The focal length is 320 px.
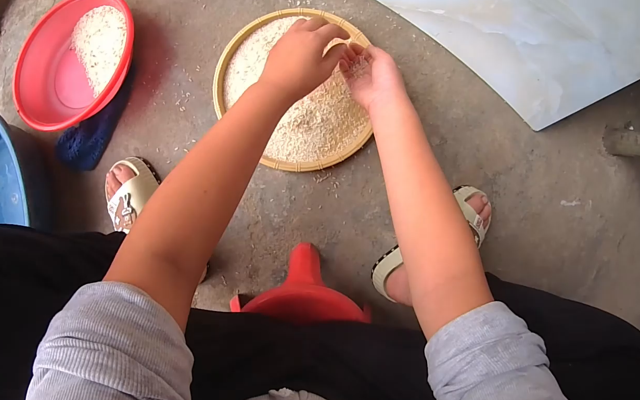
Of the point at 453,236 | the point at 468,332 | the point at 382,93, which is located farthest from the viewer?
the point at 382,93

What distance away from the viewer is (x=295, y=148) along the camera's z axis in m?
0.511

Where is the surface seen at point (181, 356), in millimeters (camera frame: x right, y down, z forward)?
(-91, 100, 177)

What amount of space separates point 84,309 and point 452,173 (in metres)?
0.561

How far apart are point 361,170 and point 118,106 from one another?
44.6 centimetres

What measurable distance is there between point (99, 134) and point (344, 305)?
19.88 inches

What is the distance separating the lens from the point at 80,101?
0.446 m

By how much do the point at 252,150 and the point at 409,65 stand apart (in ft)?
1.130

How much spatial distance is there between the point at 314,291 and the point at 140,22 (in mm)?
560

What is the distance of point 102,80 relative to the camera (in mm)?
441

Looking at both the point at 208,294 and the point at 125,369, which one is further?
the point at 208,294

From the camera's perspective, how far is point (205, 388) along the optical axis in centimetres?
23.9

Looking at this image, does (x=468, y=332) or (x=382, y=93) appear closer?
(x=468, y=332)

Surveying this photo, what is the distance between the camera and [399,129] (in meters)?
0.353

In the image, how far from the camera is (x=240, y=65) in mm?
481

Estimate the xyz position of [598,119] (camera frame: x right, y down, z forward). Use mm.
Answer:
(650, -211, 521)

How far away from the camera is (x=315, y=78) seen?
360mm

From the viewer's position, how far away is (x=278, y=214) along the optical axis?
0.536 metres

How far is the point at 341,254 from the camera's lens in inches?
21.99

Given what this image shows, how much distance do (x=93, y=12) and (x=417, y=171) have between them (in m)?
0.614

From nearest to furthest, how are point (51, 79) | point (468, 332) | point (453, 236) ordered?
point (468, 332) → point (453, 236) → point (51, 79)

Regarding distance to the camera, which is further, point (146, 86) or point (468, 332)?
point (146, 86)

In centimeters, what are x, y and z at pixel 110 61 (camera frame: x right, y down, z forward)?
(-35.4, -25.0, 42.8)
